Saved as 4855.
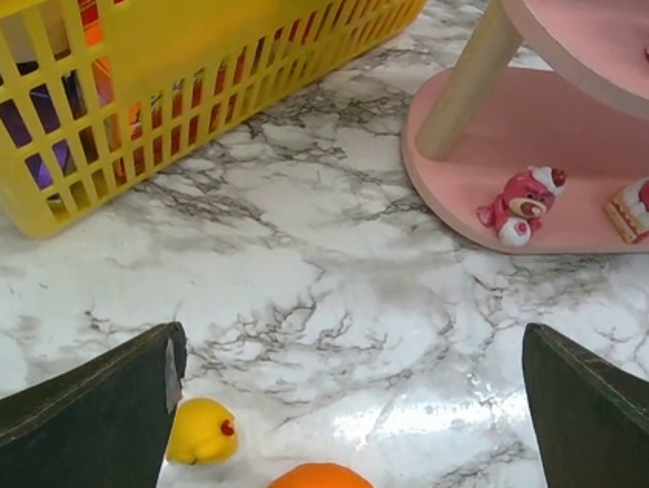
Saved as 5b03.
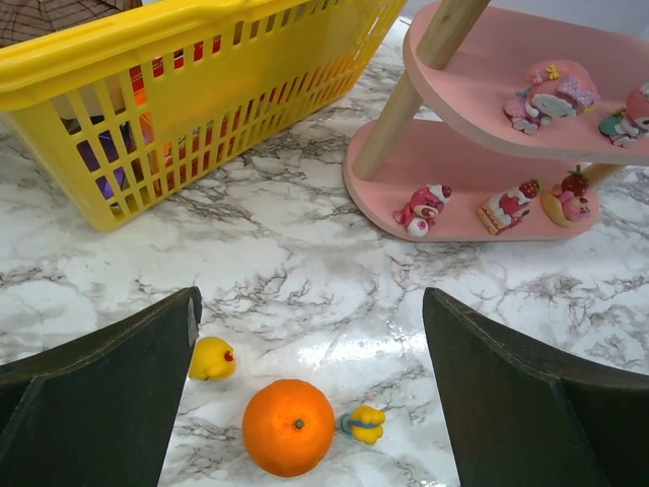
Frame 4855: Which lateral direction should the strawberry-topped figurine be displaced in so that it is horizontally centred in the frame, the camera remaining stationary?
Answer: left
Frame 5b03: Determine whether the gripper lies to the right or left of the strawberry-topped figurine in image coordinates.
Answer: left
